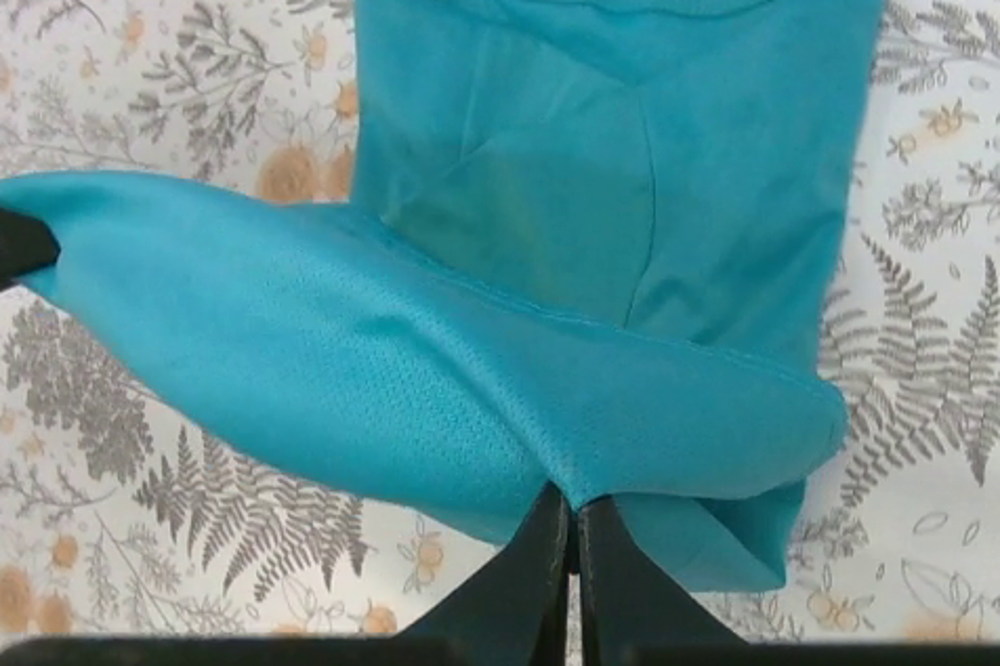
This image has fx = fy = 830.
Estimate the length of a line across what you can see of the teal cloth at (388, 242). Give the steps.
Real span ≈ 26.3 cm
Opposite edges: (20, 211), (828, 280)
Apparent span = sqrt((828 - 20)^2 + (280 - 211)^2) = 811 px
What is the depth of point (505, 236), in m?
0.355
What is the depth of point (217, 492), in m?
0.422
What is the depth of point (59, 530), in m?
0.468
